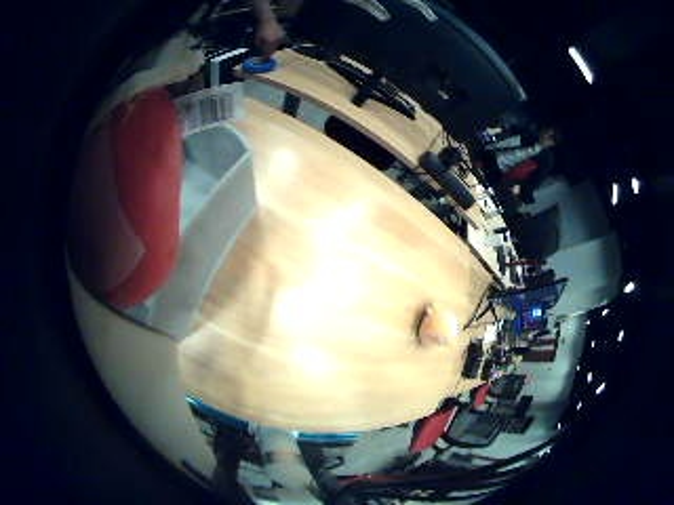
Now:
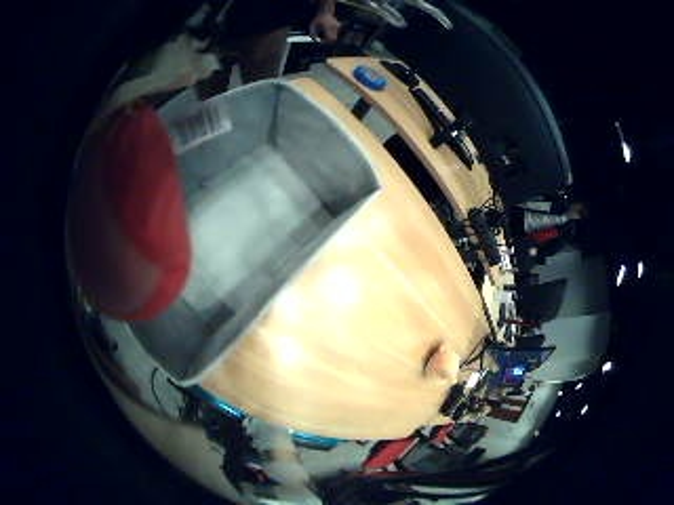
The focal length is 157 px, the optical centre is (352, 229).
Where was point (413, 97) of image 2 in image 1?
[332, 69]
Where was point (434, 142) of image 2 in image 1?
[357, 100]
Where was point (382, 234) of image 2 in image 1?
[314, 205]
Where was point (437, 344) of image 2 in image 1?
[422, 307]
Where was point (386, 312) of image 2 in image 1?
[342, 285]
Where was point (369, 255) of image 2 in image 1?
[303, 229]
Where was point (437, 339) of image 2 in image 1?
[421, 303]
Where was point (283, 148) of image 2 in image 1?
[196, 157]
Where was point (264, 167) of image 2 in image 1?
[186, 180]
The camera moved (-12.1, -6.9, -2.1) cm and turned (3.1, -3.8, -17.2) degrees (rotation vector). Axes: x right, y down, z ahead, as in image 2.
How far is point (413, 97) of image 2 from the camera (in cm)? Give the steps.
In image 1: (332, 69)
Lens distortion: too large to triangulate
Depth by eye ≈ 53.4 cm
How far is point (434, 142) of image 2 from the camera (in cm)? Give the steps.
In image 1: (357, 100)
Lens distortion: too large to triangulate
Depth by eye ≈ 46.5 cm
